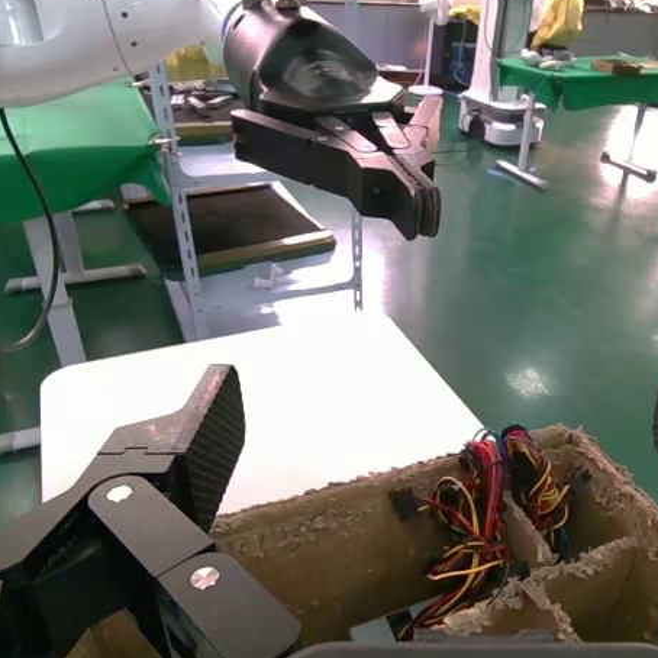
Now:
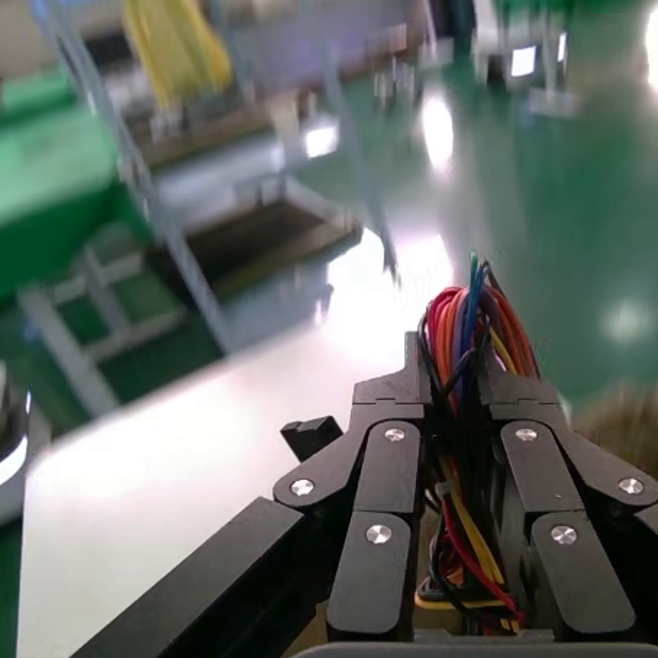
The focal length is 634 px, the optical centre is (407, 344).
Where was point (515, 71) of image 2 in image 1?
[494, 130]
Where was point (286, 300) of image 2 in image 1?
[258, 287]
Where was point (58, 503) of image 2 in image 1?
[72, 412]
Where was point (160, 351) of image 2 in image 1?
[107, 296]
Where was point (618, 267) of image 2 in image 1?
[543, 331]
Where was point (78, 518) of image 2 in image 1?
[91, 428]
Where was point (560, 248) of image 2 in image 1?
[498, 301]
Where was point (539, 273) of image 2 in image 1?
[476, 318]
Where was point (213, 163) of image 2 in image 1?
[229, 149]
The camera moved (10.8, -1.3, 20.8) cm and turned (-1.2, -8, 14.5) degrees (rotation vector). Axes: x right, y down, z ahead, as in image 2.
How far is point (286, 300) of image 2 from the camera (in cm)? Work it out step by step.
Same point in image 1: (258, 287)
Lens distortion: small
Without the rotation = (258, 287) rotated by (1.2, 8, -14.5) degrees = (337, 303)
Shift in x = 337 - 286 = 51 px
Pixels from centre = 337 - 407 = -70 px
Depth = (focal length × move right - pixels from centre × move ahead) / shift = (634 × 10.8 - (-70) × 20.8) / 51 = (6847.2 - (-1456)) / 51 = 8303.2 / 51 = 162.8 cm
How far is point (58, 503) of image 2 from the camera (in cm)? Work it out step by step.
Same point in image 1: (72, 412)
Lens distortion: small
Without the rotation = (72, 412) rotated by (1.2, 8, -14.5) degrees = (202, 461)
Shift in x = 202 - 58 = 144 px
Pixels from centre = 202 - 407 = -205 px
Depth = (focal length × move right - pixels from centre × move ahead) / shift = (634 × 10.8 - (-205) × 20.8) / 144 = (6847.2 - (-4264)) / 144 = 11111.2 / 144 = 77.2 cm
